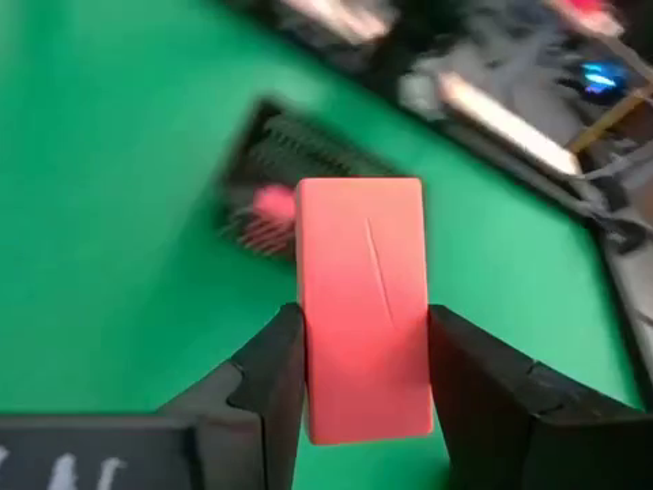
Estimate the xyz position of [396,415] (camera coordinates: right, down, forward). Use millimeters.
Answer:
(15, 37, 94)

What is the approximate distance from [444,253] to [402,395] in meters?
0.32

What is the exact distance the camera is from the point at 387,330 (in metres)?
0.10

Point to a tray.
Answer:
(276,184)

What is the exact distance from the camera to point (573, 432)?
0.166ft

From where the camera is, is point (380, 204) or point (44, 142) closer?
point (380, 204)

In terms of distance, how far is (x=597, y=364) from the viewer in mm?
435

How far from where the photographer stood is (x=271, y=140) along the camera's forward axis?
326 mm

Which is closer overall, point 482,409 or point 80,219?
point 482,409

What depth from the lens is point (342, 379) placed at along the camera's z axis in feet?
0.30

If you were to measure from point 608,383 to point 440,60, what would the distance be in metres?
0.37

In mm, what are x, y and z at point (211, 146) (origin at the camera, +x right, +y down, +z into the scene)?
(-87, -74, 332)

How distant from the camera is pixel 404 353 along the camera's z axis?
9.5 cm

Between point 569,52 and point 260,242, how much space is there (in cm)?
405.6

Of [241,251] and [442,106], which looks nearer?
[241,251]

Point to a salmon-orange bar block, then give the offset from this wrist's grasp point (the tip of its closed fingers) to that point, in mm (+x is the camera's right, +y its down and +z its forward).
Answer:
[363,309], offset (-1, -6, -14)

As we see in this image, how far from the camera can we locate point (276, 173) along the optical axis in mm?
336

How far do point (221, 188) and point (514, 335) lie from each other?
0.29m

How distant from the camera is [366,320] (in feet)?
0.31
